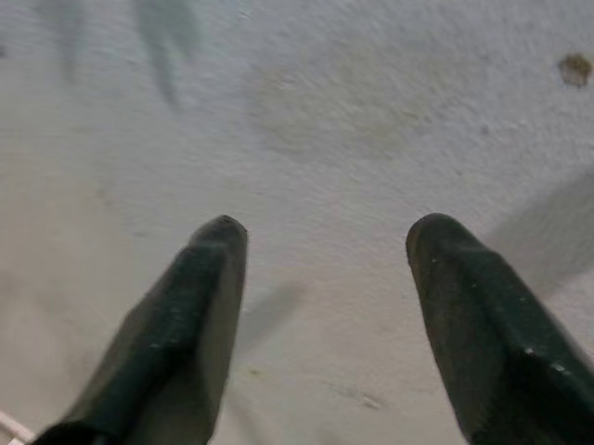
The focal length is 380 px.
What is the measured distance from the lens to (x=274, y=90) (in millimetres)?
134

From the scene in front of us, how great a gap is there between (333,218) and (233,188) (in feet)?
0.16

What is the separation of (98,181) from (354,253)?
144mm

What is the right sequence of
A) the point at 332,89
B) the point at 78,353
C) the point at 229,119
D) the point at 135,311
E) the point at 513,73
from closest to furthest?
the point at 135,311 → the point at 513,73 → the point at 332,89 → the point at 229,119 → the point at 78,353

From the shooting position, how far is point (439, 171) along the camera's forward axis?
0.12 m

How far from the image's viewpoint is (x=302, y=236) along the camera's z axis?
167 millimetres

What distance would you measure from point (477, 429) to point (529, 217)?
7.4 cm

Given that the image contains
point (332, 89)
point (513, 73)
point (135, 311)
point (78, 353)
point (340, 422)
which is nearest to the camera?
point (135, 311)

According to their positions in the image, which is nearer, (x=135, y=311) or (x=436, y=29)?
(x=135, y=311)

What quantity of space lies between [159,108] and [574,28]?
0.14m

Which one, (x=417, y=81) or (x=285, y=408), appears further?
(x=285, y=408)

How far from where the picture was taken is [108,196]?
0.21m

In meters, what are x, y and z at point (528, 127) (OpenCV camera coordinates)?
(0.065, -0.026, 0.105)

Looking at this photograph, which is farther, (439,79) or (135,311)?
(439,79)

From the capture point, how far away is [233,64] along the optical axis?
0.13 meters

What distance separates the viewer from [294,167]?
5.84 inches

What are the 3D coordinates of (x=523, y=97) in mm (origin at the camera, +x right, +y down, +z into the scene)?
(62, -33, 102)

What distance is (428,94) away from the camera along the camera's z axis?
0.11 m

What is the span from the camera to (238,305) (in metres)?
0.09

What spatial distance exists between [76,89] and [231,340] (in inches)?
6.13

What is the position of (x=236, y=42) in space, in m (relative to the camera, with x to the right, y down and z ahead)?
(-0.021, -0.061, 0.129)

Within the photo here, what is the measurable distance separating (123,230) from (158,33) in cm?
12.0

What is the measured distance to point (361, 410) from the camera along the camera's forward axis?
0.21 metres
